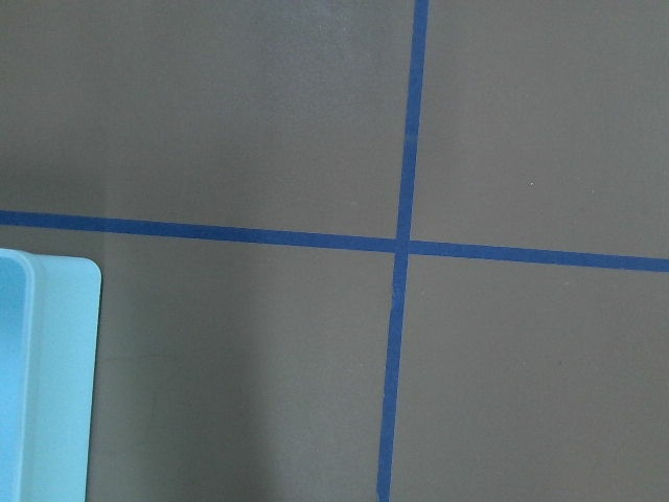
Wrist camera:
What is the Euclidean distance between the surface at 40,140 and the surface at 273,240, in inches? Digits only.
7.2
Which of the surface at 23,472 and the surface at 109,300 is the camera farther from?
surface at 109,300
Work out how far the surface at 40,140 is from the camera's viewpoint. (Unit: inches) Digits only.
13.7
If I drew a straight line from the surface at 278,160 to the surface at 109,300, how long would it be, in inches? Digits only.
6.3
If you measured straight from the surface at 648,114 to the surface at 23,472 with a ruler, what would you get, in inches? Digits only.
18.7
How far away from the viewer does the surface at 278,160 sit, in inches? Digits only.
14.1
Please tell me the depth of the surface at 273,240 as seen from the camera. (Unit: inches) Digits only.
14.1
